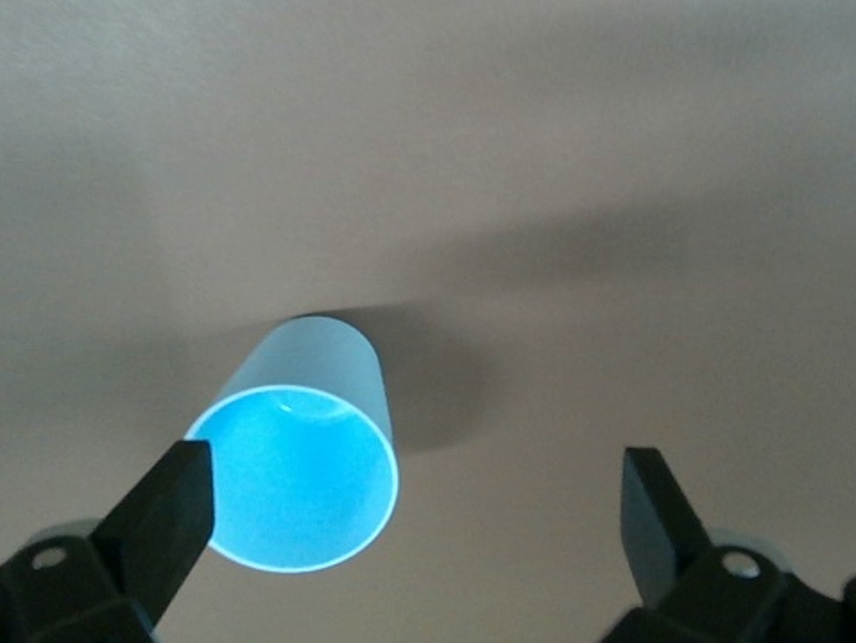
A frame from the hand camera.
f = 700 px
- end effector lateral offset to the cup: 6.3 cm left
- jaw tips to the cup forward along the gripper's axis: 14.3 cm
